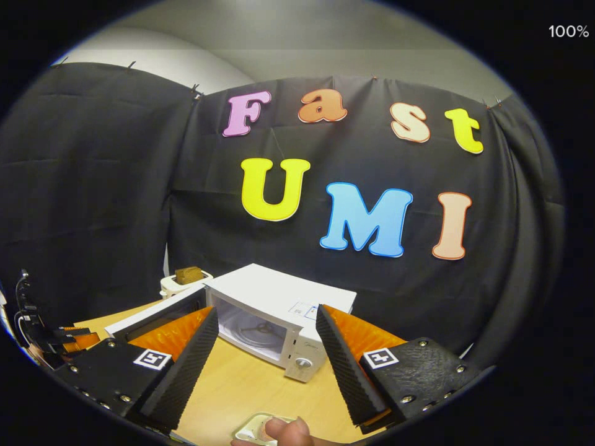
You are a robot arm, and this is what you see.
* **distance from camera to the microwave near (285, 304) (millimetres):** 454
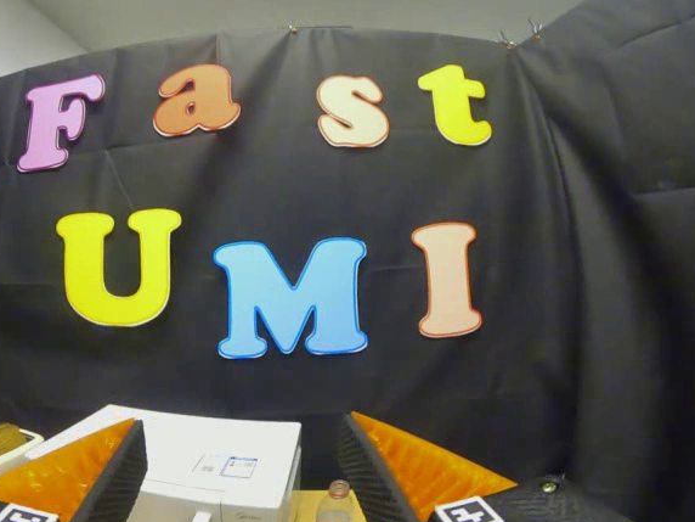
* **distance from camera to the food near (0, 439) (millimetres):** 434
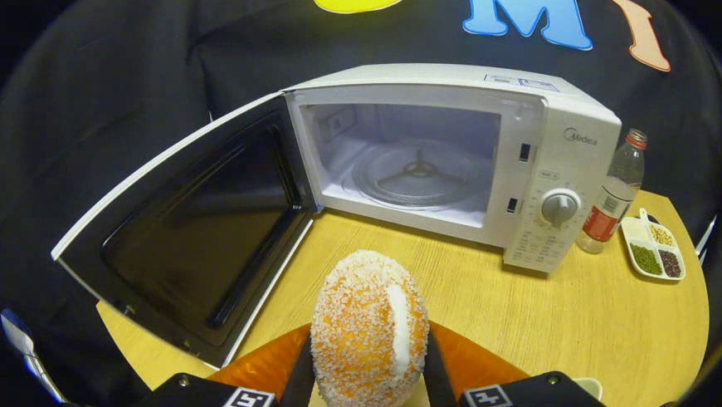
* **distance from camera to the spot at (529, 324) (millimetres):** 229
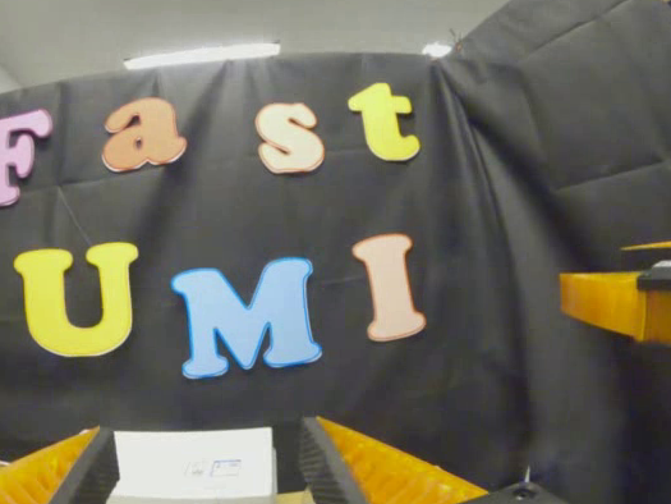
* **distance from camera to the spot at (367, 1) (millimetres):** 2413
